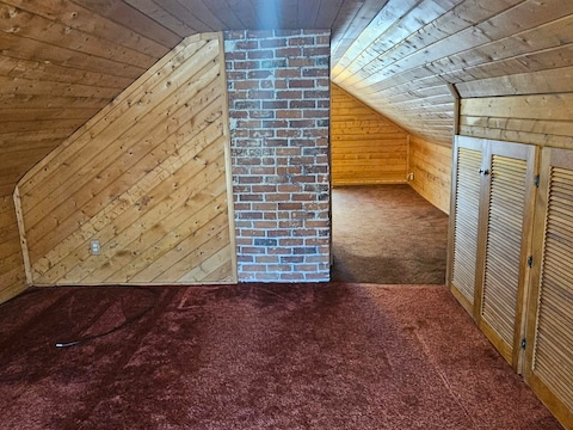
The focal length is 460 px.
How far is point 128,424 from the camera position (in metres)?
1.98

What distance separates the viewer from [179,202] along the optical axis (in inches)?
136

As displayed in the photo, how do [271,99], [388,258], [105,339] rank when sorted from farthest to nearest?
[388,258] > [271,99] > [105,339]

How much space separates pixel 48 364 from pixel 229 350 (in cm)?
99

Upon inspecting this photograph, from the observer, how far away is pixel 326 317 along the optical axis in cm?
298

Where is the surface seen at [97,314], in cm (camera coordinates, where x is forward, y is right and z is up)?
(308, -129, -68)

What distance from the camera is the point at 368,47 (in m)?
3.59

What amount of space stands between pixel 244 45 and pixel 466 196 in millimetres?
1787

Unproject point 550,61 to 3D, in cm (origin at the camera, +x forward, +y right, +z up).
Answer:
(175, 98, 57)

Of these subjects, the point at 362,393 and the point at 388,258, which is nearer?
the point at 362,393

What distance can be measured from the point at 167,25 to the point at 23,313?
2171 millimetres

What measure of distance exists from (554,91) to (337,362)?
1.60m

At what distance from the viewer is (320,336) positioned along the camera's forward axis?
2.73m

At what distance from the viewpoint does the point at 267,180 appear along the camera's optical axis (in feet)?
11.2

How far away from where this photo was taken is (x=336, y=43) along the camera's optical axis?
384 centimetres

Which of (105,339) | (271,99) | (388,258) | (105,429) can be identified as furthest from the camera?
(388,258)

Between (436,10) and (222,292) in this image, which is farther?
(222,292)

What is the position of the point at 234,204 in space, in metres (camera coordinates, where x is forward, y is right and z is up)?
(3.44, -0.39, 0.08)

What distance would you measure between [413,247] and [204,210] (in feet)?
6.83

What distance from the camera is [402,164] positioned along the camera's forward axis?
8.14m

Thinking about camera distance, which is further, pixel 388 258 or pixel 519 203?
pixel 388 258

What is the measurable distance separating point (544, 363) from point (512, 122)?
1.10 m

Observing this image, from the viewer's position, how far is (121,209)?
348 centimetres
